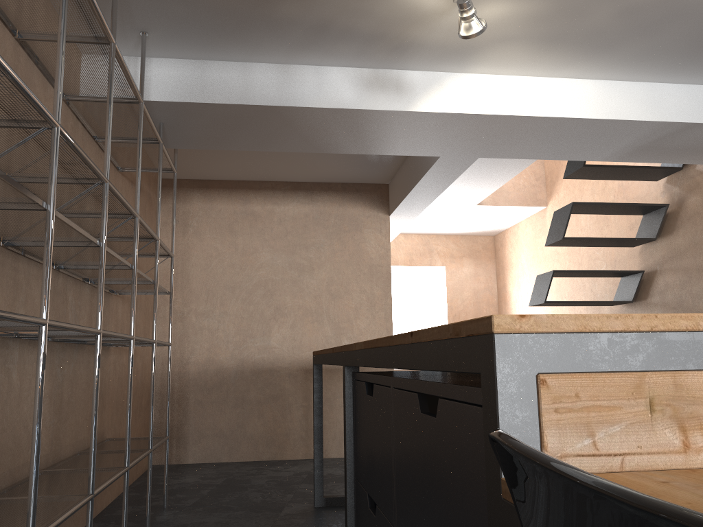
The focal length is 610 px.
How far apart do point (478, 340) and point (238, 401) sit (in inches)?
193

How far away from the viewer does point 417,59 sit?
131 inches

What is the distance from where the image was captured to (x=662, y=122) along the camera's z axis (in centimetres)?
364

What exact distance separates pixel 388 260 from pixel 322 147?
2075mm

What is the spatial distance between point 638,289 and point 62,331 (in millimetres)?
4680

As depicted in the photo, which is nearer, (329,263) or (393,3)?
(393,3)

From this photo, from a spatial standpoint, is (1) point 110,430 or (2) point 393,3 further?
(1) point 110,430

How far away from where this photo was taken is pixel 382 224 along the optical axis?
19.3 ft

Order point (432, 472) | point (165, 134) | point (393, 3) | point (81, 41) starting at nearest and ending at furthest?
point (432, 472) < point (81, 41) < point (393, 3) < point (165, 134)

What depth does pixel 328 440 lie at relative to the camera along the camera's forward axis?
18.0 feet

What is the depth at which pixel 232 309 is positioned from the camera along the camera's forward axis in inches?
219

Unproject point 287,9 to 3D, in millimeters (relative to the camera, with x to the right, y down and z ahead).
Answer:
(-299, -1178, 2832)

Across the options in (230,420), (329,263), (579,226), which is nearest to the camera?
(230,420)

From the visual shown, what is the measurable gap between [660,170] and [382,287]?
2.54 meters

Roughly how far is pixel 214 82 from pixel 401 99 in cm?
103

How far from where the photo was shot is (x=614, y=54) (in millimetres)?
3312

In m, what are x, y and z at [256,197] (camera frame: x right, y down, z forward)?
(-0.90, -0.62, 5.76)

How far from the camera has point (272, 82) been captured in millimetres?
3332

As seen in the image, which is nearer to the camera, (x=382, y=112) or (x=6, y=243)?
(x=6, y=243)

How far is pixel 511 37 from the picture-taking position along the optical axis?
312 cm

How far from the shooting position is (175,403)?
5369 millimetres

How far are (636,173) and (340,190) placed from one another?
2592 mm

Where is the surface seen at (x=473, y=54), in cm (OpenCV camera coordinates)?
(66, -112, 329)
